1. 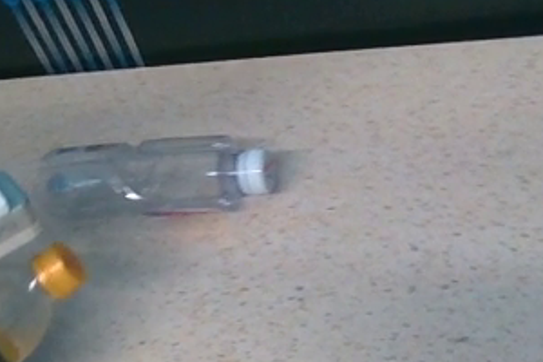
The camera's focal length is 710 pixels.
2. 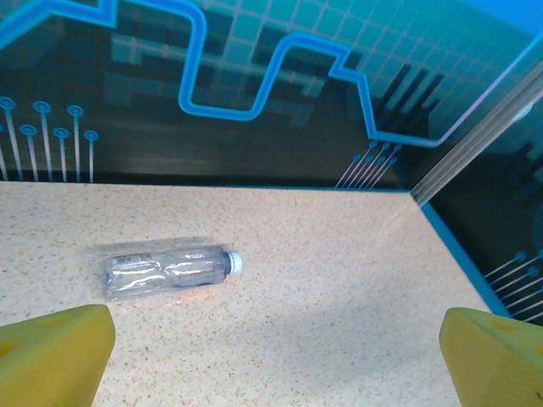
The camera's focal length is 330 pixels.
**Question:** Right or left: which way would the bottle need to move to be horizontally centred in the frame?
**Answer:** right

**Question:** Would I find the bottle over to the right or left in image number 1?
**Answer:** left

